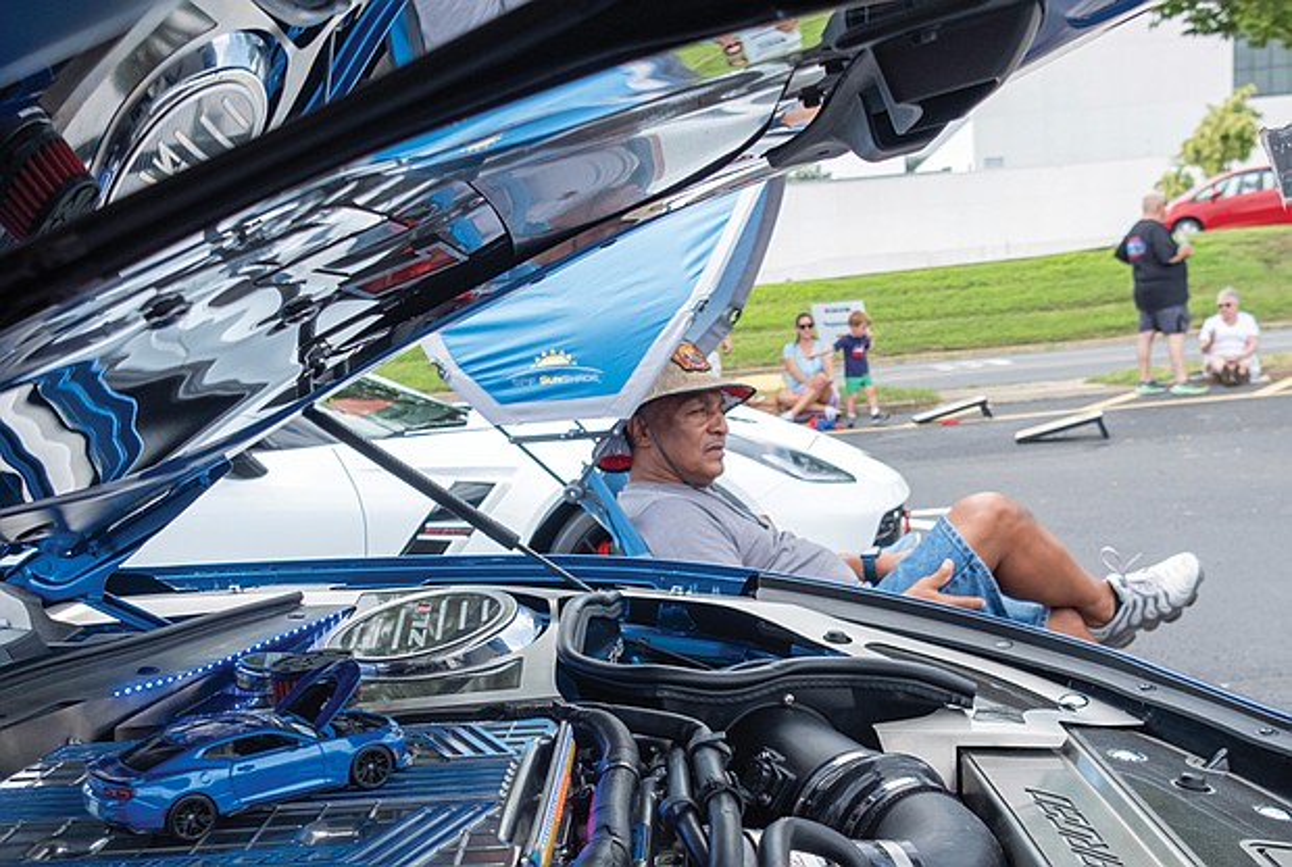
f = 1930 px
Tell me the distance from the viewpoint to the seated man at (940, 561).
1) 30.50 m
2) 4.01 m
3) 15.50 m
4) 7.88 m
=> 2)
